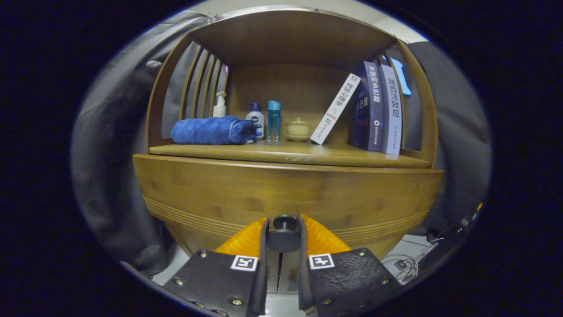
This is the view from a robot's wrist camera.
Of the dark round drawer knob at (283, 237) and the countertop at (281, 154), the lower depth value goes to the dark round drawer knob.
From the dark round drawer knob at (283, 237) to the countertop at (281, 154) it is 10.7cm.
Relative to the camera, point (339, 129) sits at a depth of 49.1cm.
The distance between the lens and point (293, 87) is 47.9cm.
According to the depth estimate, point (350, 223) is 16.1cm from the camera.
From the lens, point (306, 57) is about 38.9cm away.
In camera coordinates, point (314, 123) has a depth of 51.0cm.
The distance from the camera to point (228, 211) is 16.6cm.
